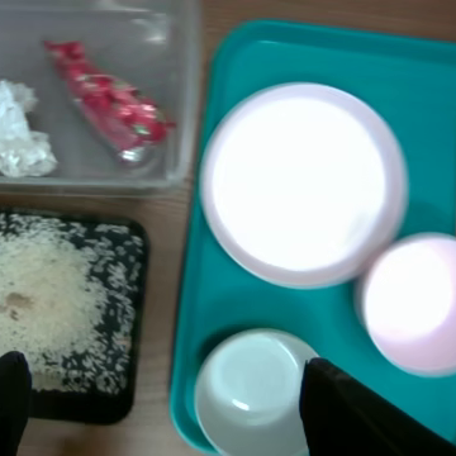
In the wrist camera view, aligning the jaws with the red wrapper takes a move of 38 mm left and 7 mm up.
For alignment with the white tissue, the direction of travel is left.
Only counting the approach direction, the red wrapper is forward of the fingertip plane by 283 mm.
